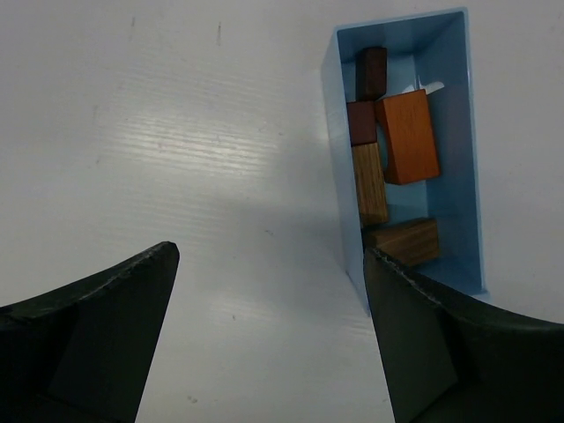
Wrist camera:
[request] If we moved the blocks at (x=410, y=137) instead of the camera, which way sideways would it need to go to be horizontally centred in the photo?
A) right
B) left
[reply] B
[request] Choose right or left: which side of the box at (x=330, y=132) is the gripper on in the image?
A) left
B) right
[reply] A
